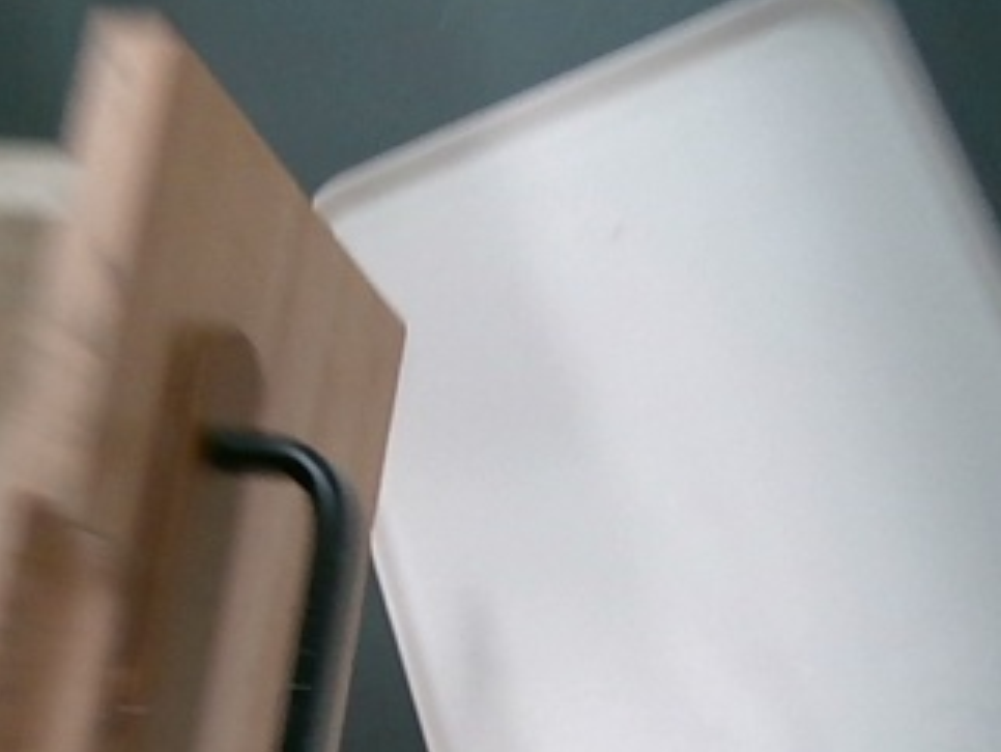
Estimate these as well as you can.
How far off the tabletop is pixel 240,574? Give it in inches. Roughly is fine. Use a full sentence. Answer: Pixel 240,574 is 11 inches above the tabletop.
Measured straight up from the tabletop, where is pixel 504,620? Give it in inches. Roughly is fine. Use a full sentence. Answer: Relative to the tabletop, the height of pixel 504,620 is 0 inches.
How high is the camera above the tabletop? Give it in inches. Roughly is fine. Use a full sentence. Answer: The lens's height over the tabletop is 18 inches.
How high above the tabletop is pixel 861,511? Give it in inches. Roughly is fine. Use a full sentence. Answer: Measured up from the tabletop, pixel 861,511 is at 0 inches.
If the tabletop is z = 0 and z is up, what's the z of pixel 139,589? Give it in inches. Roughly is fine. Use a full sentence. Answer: Measured up from the tabletop, pixel 139,589 is at 12 inches.
